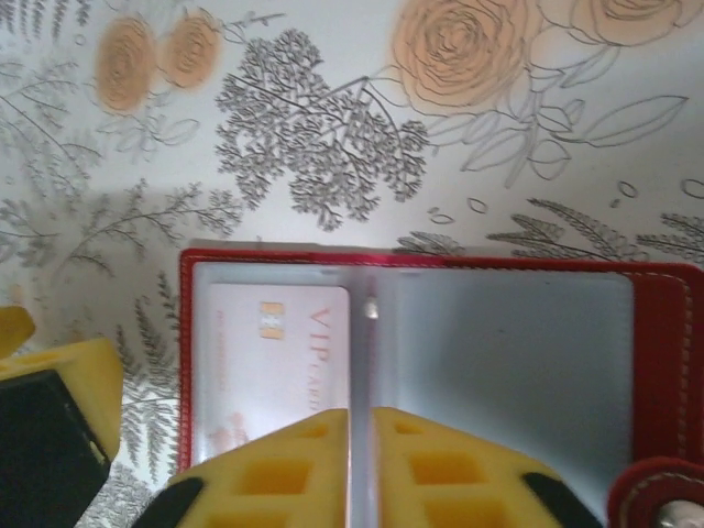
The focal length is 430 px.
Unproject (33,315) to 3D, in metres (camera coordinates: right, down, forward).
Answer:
(-0.168, 0.027, 0.222)

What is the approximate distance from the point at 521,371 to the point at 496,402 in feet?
0.036

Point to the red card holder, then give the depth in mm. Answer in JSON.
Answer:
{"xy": [198, 362], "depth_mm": 163}

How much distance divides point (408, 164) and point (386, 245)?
0.024 meters

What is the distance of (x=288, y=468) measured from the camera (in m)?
0.071

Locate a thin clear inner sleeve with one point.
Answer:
[362, 362]

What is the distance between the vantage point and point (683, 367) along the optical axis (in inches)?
3.72

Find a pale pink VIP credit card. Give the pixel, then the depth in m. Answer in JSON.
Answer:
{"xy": [279, 362], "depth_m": 0.146}

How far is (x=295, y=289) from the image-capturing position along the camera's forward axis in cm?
14.2

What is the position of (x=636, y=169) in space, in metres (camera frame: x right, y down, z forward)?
(0.065, -0.022, 0.098)

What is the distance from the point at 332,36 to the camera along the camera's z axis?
135 mm

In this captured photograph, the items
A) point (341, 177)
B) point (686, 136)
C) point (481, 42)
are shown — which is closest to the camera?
point (686, 136)

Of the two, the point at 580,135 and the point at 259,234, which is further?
the point at 259,234

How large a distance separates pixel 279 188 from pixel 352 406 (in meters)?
0.075

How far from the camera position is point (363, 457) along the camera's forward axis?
0.432 ft

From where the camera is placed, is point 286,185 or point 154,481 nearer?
point 286,185

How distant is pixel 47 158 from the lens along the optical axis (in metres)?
0.213

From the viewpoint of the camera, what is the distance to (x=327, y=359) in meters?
0.138

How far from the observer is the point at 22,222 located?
0.226m

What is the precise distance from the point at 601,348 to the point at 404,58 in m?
0.094
